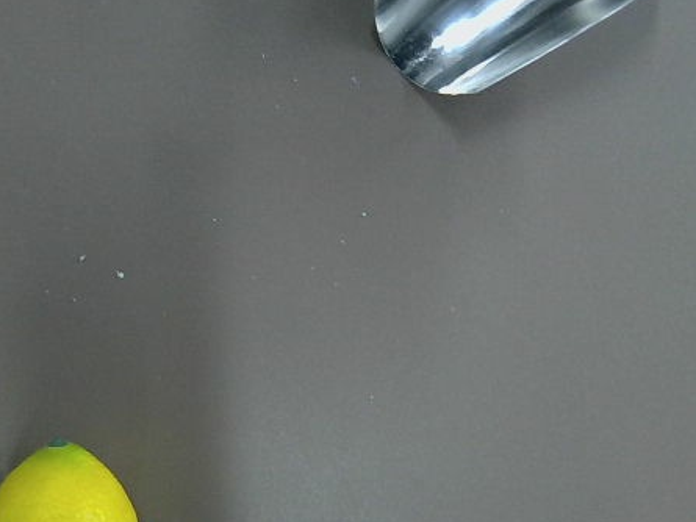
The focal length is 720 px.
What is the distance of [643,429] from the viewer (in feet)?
1.151

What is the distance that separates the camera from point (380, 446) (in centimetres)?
34.5

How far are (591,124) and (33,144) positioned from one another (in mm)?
261

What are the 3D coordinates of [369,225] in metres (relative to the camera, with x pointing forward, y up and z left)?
(0.342, 0.017, -0.010)

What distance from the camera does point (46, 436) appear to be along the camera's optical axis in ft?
1.101

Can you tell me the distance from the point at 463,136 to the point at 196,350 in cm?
16.1

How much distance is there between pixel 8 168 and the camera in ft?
1.090

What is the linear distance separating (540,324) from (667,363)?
6.3cm

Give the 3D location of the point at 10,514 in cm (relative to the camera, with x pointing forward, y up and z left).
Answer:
(28.4, -10.2, 13.6)

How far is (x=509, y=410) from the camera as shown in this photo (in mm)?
347

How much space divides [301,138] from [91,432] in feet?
0.560

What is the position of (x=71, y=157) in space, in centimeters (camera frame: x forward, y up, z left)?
(33.3, 4.9, 13.0)

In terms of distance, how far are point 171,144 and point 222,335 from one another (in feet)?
0.305

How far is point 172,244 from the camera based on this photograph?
1.106 ft

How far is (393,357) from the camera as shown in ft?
1.128

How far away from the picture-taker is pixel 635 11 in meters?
0.344

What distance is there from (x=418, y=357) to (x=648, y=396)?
0.111 m

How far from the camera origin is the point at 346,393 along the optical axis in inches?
13.51
